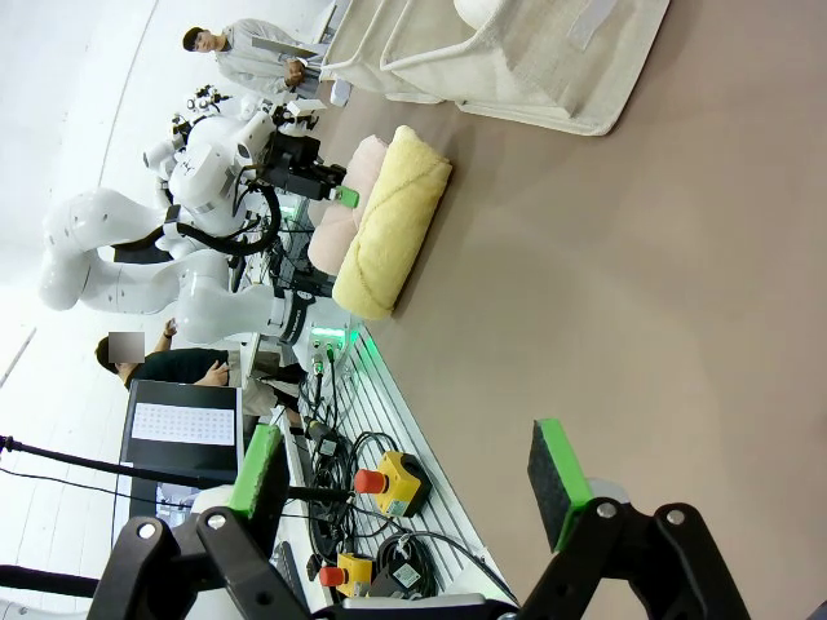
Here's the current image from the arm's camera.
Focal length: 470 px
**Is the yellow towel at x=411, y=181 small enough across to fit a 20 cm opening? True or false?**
true

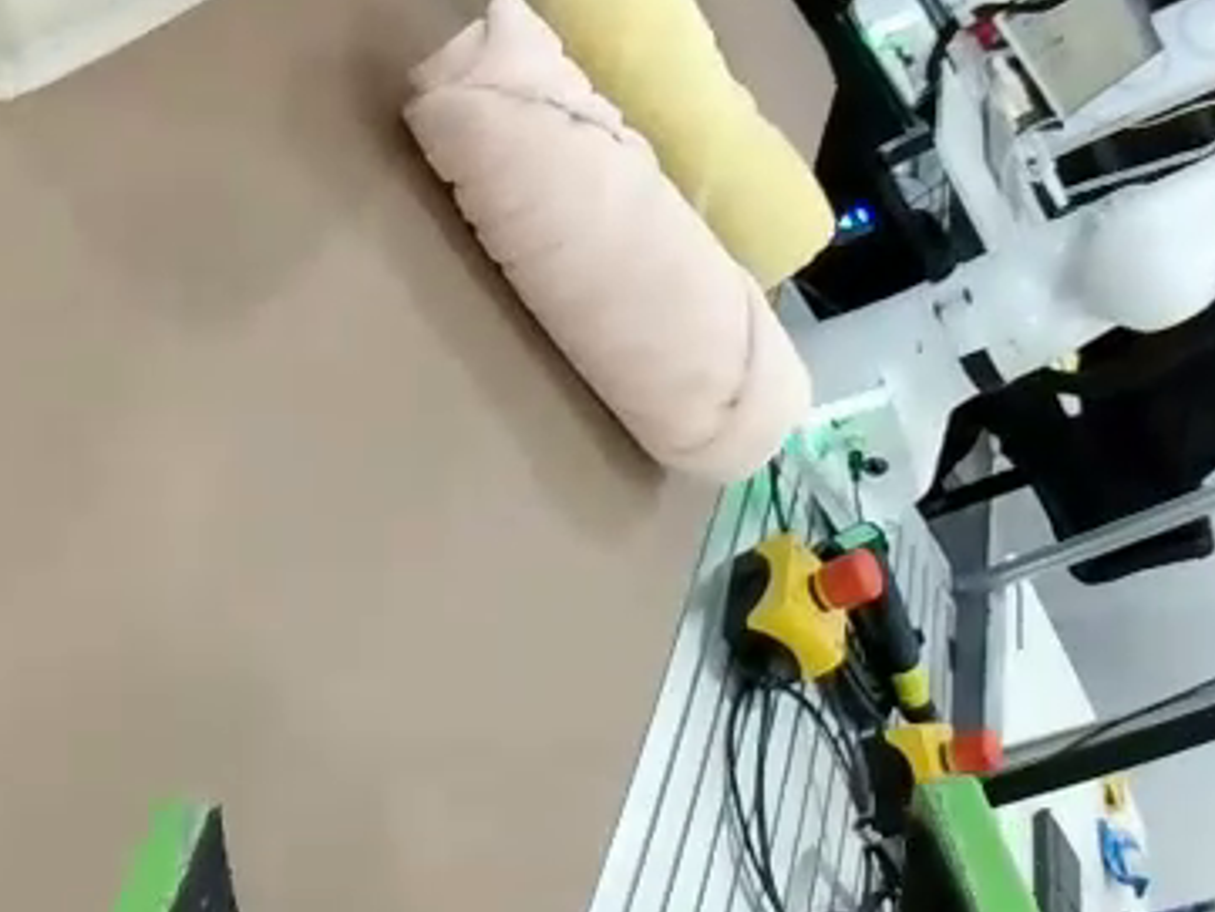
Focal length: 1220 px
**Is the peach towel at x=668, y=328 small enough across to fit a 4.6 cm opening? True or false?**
false

